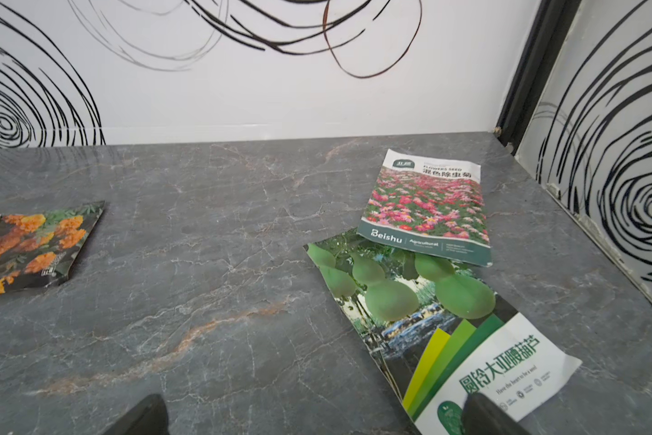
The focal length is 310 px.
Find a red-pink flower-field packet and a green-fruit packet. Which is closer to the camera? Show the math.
Red-pink flower-field packet: pixel (427, 207), depth ≈ 30.5 cm
Green-fruit packet: pixel (423, 311), depth ≈ 22.4 cm
Depths: 22.4 < 30.5
Closer: green-fruit packet
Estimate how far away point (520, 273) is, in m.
0.252
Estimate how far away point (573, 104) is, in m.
0.363
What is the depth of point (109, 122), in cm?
46.8
